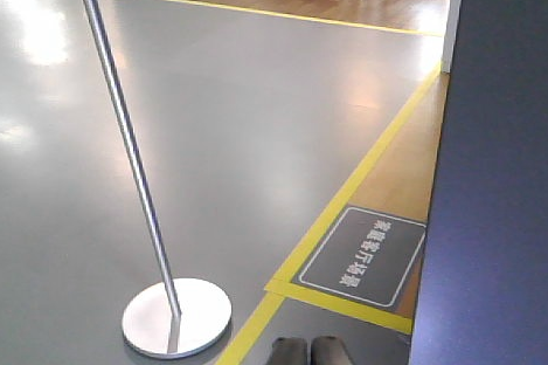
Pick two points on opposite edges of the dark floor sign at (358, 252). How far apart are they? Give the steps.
True size ~ 29.3 cm
Edges: (322, 242), (410, 268)
Size in pixels = sqrt((410 - 322)**2 + (268 - 242)**2) = 92 px
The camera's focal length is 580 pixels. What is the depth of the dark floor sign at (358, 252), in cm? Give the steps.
Distance = focal length * true size / size in pixels = 580 * 29.3 / 92 = 184.7 cm
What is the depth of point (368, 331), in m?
1.515
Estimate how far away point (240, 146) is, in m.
2.405
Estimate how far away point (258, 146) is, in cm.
240.4
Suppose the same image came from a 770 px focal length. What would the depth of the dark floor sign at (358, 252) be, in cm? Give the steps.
Distance = focal length * true size / size in pixels = 770 * 29.3 / 92 = 245.2 cm
